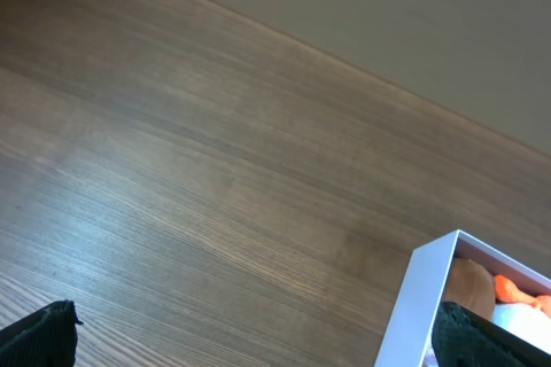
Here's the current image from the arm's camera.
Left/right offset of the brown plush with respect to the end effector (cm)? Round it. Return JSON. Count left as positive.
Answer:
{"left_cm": -23}
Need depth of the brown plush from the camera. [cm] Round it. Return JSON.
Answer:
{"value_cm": 39}
